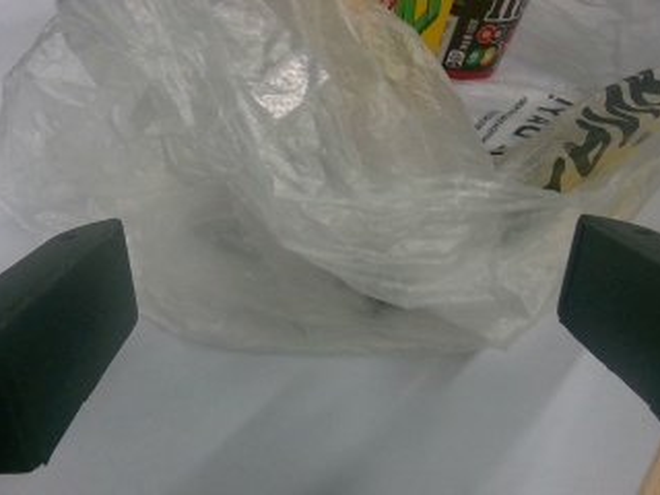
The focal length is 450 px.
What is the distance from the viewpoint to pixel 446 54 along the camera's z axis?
9.39 inches

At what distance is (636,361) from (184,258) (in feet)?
0.399

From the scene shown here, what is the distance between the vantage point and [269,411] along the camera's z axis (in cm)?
13.2

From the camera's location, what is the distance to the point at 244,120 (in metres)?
0.086

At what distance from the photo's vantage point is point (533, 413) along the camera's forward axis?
142 millimetres

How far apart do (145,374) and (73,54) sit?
0.307ft

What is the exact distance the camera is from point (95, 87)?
122 mm

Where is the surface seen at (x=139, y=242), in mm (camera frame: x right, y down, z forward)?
(-63, -2, 145)

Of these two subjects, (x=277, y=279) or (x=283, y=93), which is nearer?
(x=283, y=93)

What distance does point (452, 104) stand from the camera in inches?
4.27

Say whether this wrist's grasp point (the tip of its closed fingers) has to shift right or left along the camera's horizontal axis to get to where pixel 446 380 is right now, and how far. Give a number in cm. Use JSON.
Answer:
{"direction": "right", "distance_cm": 3.0}

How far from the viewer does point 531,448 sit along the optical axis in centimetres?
13.4

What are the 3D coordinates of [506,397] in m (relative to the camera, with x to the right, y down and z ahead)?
(0.056, 0.048, 0.144)

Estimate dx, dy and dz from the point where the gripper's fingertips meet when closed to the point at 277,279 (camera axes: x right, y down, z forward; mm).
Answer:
(-24, 4, 32)

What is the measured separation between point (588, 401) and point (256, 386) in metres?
0.107

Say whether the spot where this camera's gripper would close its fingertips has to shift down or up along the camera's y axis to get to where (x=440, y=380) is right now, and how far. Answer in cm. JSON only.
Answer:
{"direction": "down", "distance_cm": 3.6}

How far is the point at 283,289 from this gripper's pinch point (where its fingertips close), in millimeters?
40

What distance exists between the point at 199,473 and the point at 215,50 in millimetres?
106

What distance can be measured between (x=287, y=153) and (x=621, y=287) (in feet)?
0.197

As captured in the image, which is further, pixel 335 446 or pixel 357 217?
pixel 335 446

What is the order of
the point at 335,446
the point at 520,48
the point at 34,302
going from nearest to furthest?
the point at 34,302 < the point at 335,446 < the point at 520,48

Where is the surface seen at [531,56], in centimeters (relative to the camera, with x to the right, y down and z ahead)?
(12.3, -11.7, 27.5)

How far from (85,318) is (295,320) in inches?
3.17

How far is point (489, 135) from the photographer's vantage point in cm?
22.3

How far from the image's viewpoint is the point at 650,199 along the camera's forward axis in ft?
0.697

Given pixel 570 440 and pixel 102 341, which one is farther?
pixel 570 440

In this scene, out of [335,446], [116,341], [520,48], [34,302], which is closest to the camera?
[34,302]
